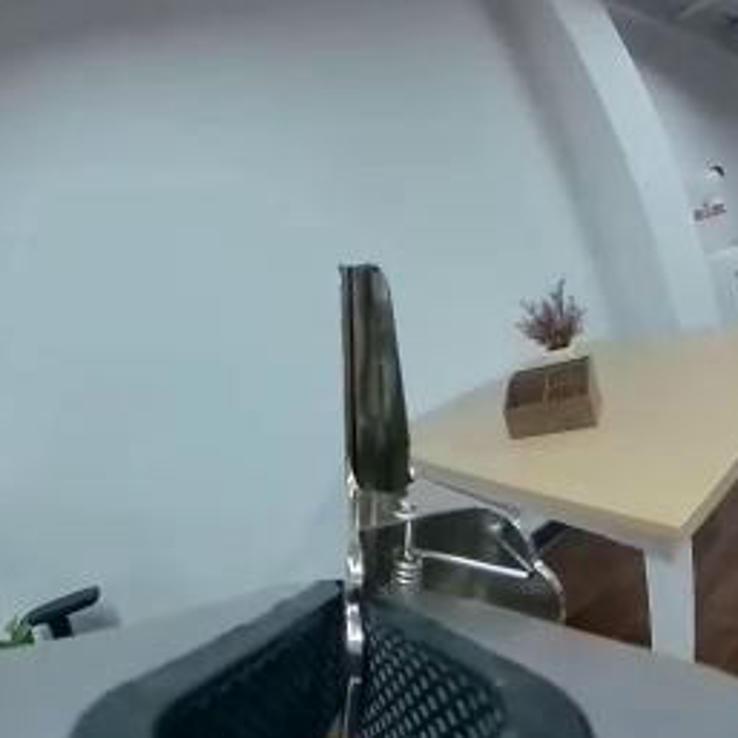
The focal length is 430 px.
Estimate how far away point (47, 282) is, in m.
0.93
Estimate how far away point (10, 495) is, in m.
0.87
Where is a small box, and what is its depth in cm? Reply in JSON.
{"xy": [549, 394], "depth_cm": 87.0}
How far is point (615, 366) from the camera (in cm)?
106.0
